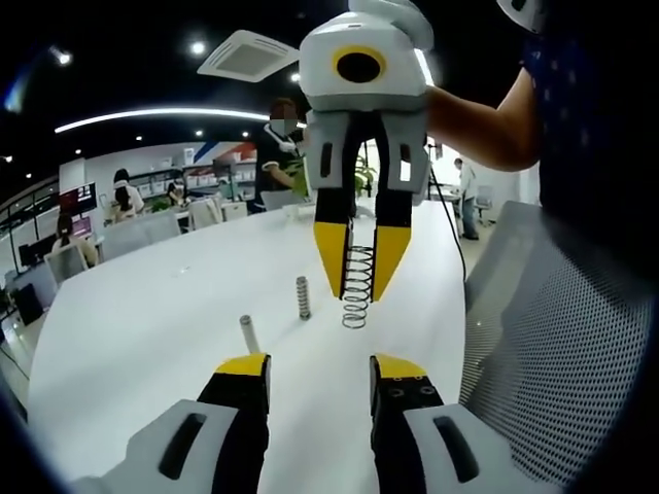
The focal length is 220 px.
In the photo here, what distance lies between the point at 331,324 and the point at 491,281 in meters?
0.245

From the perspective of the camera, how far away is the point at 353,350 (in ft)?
0.715

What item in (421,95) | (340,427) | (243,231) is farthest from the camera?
(243,231)

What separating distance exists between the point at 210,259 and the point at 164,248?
402 mm

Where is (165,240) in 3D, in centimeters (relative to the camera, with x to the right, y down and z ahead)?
(-85.1, -8.0, 90.9)

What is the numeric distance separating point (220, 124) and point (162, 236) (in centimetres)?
458.8

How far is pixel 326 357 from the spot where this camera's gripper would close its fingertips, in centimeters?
10.6

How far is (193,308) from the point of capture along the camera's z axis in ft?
0.994

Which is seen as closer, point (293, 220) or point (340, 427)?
point (340, 427)

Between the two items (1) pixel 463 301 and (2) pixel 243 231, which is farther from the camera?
(2) pixel 243 231

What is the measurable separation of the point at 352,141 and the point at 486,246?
0.320 metres

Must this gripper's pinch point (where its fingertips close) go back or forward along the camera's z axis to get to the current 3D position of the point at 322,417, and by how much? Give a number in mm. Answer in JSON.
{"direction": "forward", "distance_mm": 25}

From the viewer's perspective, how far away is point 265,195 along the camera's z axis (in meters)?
1.498

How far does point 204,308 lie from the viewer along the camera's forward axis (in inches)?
12.01

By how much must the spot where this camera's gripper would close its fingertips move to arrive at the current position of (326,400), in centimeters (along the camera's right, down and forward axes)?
(-0.4, 6.7, 4.2)

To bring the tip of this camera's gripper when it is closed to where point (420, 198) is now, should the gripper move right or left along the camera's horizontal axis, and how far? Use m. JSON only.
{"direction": "right", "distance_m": 0.053}

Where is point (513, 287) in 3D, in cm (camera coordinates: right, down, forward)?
(22.7, 3.9, 19.3)

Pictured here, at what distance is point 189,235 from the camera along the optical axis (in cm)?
93.0

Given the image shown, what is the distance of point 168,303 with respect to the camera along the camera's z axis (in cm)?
31.4

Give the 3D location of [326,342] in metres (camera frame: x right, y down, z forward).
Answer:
(-0.001, 0.099, 0.234)

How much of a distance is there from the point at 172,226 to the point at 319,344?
119.1 cm

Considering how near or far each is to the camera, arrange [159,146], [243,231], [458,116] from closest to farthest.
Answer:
[458,116] → [243,231] → [159,146]

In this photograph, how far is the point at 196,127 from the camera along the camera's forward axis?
3666 mm

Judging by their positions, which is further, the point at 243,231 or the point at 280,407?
the point at 243,231

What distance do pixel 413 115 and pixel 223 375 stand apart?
0.610 ft

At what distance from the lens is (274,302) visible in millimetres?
322

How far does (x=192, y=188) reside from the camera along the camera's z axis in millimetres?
4024
